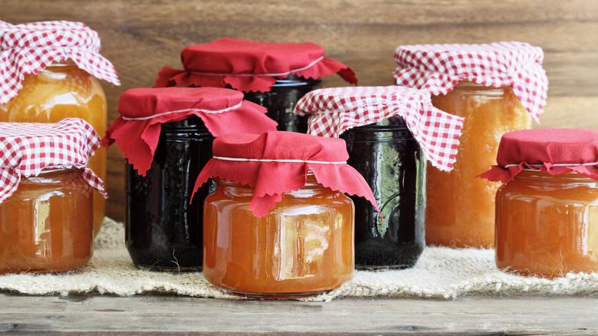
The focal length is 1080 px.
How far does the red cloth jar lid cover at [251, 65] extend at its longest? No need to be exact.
around 141 mm

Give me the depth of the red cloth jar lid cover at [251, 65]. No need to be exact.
I'd estimate 789 mm.

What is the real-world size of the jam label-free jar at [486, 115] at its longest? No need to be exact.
close to 153 mm

